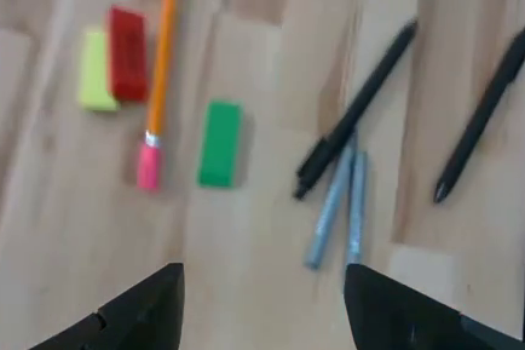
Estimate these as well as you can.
Prompt: Is the pencil near (149, 176) less than 0.062m from the gripper's fingertips? Return a boolean.
Response: false

Prompt: Euclidean distance, fingertips → the black pen near (508, 68)?
Response: Roughly 0.255m.

Prompt: Are my finger tips less than 0.3m off from the green eraser near (224, 113)? Return a boolean.
Response: true

